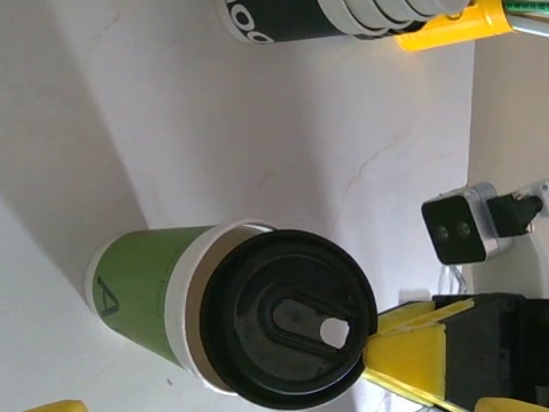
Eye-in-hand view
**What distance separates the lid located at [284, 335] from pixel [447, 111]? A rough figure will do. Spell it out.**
Twenty-one inches.

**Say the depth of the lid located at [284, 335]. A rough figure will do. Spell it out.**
Nine inches.

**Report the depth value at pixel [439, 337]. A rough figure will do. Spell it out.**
Nine inches.

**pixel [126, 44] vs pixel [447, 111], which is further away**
Pixel [447, 111].

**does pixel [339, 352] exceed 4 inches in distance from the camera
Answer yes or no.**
Yes.

